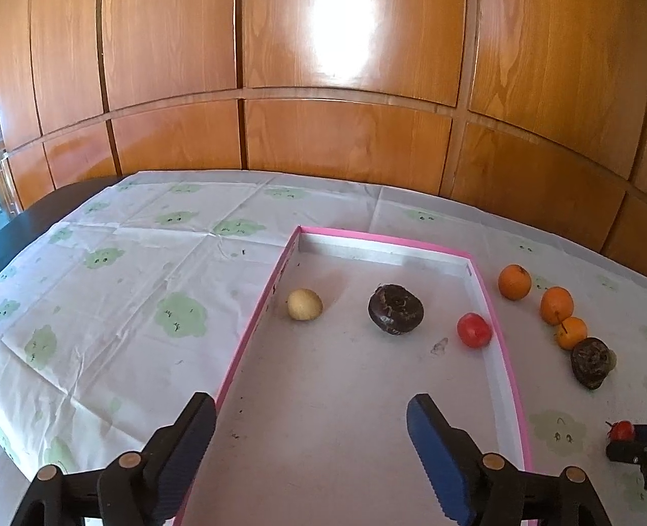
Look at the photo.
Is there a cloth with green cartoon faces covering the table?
Yes, the tablecloth has little green smiling shapes printed on it.
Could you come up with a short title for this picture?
Robot Gripper Sorting Small Produce
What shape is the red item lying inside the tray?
Round, like a ball
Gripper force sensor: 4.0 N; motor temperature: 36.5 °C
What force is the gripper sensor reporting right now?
4.0 N
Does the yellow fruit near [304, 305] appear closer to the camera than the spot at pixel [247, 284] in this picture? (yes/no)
Yes
